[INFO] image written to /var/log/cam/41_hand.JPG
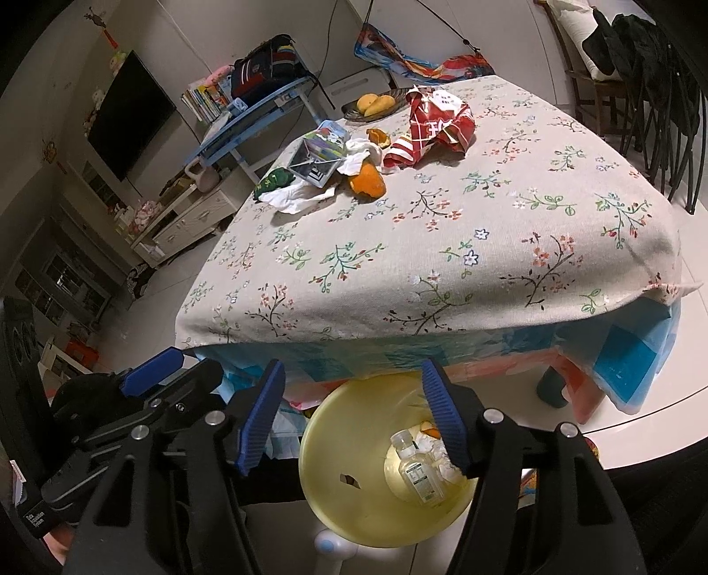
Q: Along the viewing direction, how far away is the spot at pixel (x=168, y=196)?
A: Its depth is about 165.5 centimetres.
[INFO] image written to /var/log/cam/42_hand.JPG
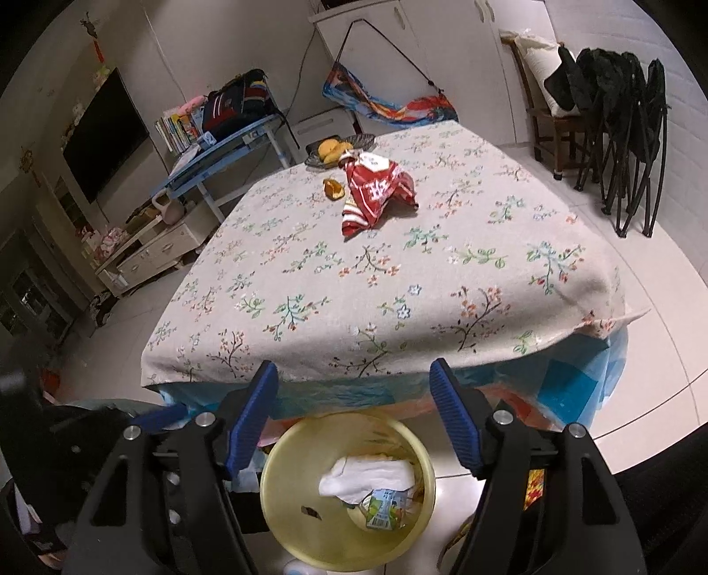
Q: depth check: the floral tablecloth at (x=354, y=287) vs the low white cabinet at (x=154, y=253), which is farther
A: The low white cabinet is further.
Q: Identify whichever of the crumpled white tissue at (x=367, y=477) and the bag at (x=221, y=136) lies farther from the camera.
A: The bag is further away.
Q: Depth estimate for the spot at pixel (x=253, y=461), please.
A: Looks like 39.0 centimetres.
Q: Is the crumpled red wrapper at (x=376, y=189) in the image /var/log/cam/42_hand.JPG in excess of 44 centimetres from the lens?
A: No.
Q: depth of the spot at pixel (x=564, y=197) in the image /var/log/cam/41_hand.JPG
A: I'd say 13.1 centimetres.
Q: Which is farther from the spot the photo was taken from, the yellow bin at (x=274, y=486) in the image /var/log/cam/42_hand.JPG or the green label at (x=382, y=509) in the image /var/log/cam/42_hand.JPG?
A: The farther one is the green label.
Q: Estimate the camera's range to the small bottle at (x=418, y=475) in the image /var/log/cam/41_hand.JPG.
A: Depth: 38.2 centimetres.
